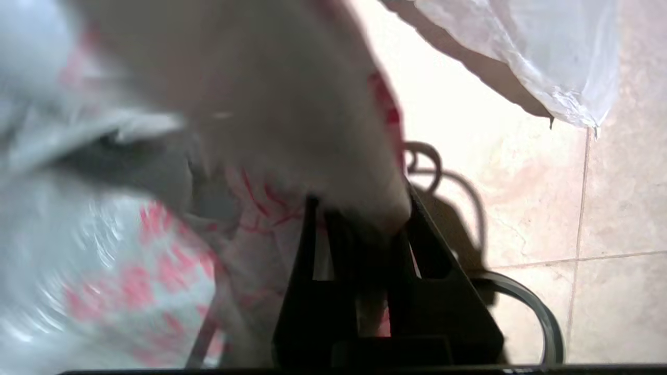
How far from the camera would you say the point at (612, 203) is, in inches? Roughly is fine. 15 in, roughly.
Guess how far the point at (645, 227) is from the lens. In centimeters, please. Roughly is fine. It's 38 cm away.
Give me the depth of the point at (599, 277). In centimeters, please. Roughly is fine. I'd estimate 40 cm.
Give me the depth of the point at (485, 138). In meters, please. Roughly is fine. I'd say 0.35 m.
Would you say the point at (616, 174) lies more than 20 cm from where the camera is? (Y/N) Y
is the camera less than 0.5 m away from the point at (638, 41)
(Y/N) Y
